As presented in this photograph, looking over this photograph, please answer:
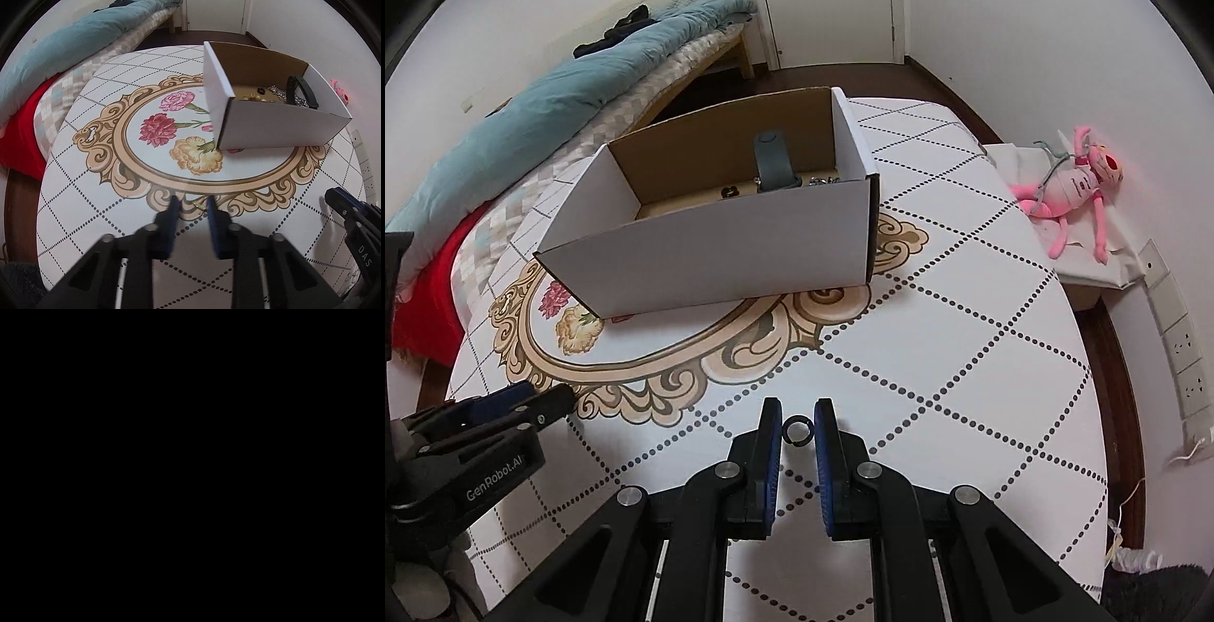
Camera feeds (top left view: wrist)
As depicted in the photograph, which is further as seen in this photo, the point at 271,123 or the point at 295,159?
the point at 295,159

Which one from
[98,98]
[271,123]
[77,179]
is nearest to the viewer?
[271,123]

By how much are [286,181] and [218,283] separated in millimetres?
121

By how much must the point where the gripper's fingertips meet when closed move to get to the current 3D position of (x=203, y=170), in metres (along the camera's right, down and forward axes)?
(0.012, -0.026, 0.006)

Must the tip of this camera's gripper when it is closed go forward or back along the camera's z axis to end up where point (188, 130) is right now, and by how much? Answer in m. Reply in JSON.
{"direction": "forward", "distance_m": 0.026}

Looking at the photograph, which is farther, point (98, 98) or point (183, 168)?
point (98, 98)

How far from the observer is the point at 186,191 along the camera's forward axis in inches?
5.06

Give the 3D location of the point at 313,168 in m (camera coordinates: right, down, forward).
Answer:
(0.150, 0.009, 0.135)

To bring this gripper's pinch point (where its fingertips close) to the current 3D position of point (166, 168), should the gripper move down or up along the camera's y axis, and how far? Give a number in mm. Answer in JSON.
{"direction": "up", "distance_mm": 29}

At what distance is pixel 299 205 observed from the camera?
119mm

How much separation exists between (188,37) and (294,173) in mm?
1882

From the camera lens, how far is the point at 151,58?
236 mm

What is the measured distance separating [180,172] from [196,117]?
6.9 centimetres

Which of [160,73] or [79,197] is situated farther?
[160,73]

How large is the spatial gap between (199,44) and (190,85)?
145.9cm

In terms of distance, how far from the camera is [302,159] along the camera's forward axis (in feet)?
0.46

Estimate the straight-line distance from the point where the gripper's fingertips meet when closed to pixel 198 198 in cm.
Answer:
0.7

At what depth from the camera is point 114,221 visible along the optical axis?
0.12 metres

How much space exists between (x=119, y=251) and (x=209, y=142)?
12.6 centimetres

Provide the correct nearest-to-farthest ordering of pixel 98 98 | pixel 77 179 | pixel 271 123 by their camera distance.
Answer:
pixel 271 123 → pixel 77 179 → pixel 98 98

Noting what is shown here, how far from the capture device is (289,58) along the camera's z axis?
135mm

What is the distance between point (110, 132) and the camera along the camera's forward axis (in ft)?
0.52

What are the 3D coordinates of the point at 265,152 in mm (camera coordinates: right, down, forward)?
(80, -10, 144)

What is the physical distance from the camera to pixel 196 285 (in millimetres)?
92

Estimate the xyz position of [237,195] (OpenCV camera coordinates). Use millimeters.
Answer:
(41, 31, 126)

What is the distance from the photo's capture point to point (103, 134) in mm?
157

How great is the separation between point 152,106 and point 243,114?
0.400 ft
